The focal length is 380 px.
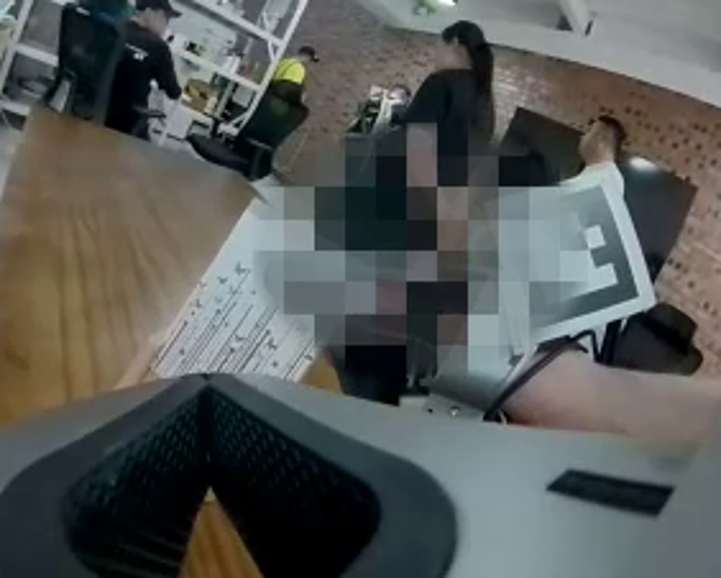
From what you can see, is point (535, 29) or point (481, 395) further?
point (535, 29)

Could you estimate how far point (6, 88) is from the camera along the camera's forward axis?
59.89 inches

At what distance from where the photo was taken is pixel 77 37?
109.4cm

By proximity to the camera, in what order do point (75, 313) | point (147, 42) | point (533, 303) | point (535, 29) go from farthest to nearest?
1. point (535, 29)
2. point (147, 42)
3. point (75, 313)
4. point (533, 303)

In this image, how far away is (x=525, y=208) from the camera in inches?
6.73

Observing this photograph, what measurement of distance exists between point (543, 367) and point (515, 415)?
0.095 ft

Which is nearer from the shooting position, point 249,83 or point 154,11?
point 154,11

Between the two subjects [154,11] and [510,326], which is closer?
[510,326]

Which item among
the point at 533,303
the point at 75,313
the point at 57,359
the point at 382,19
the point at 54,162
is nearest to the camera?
the point at 533,303

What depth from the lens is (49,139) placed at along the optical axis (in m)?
0.471

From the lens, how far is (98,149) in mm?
563

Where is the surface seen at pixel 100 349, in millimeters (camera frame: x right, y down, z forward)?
(-197, 59, 266)

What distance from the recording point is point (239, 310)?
0.769 feet

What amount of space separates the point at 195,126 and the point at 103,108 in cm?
229.7

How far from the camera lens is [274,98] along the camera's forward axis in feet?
8.415

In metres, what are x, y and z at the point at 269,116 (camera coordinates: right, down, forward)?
(-0.610, -1.247, 2.584)

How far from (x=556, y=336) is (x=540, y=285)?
0.021 meters

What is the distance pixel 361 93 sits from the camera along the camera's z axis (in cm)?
416.4

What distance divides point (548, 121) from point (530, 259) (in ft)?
8.800

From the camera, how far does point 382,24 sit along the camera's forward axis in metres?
4.083

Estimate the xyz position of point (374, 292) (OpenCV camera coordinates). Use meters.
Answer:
(0.007, 0.002, 0.197)

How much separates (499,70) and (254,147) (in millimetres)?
2468

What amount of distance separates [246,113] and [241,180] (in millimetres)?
2291
